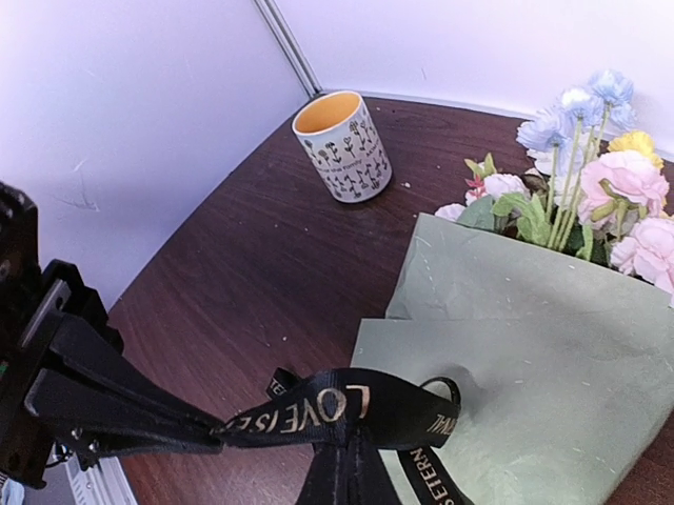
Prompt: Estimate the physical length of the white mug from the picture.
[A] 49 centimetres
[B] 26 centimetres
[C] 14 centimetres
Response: C

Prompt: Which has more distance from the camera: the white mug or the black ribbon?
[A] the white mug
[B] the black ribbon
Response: A

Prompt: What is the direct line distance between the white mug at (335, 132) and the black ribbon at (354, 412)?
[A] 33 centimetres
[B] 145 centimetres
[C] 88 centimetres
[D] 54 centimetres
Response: A

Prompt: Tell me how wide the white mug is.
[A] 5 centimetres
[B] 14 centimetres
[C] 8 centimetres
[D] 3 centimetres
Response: C

